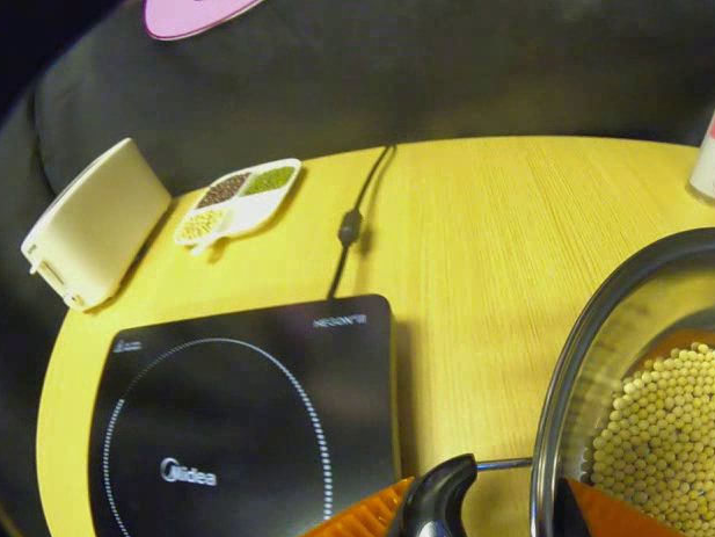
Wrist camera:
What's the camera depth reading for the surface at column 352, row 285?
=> Its depth is about 31.0 centimetres.
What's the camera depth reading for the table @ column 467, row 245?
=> Its depth is about 31.0 centimetres.
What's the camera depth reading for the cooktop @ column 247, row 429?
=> Its depth is about 18.8 centimetres.
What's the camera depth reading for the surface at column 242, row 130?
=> Its depth is about 47.4 centimetres.
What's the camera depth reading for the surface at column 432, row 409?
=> Its depth is about 21.3 centimetres.
